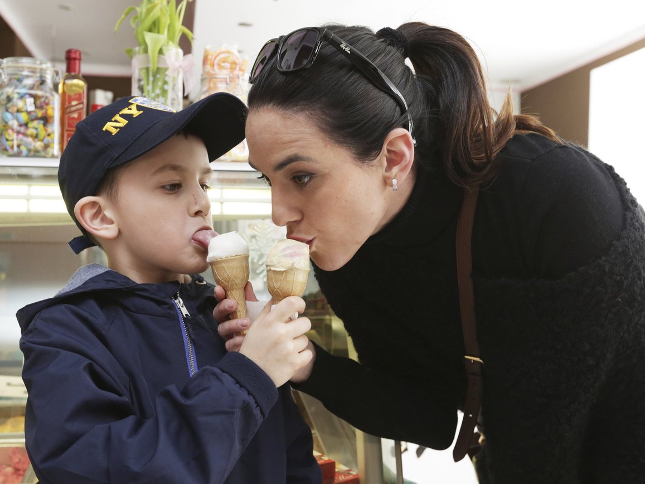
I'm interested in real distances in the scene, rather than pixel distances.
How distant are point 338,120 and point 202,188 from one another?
1.31 feet

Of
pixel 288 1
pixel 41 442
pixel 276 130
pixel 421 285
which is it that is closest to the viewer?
pixel 41 442

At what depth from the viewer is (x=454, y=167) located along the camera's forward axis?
1.57 meters

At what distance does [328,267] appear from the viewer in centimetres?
157

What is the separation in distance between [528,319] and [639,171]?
7391mm

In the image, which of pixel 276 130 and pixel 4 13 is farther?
pixel 4 13

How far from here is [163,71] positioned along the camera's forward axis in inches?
95.2

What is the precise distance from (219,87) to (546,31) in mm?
6130

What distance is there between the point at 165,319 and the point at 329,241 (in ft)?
1.46

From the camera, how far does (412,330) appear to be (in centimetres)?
180

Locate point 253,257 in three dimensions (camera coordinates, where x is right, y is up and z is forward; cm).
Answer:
(-26, -6, 229)

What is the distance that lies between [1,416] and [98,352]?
133cm

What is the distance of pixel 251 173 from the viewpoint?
216cm

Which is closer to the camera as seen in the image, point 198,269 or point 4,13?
point 198,269

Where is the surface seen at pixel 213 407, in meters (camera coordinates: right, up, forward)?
(-0.21, -0.32, 1.13)

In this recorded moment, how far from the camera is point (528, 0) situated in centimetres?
626

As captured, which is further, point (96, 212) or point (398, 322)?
point (398, 322)

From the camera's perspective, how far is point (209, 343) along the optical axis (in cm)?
146

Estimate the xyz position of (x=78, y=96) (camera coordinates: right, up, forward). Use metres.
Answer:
(-0.96, 0.58, 2.36)

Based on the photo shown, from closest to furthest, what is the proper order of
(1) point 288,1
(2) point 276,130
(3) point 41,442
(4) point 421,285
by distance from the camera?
(3) point 41,442
(2) point 276,130
(4) point 421,285
(1) point 288,1

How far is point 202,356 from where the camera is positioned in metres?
1.42

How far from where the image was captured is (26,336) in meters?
1.25

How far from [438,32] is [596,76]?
7.80 meters
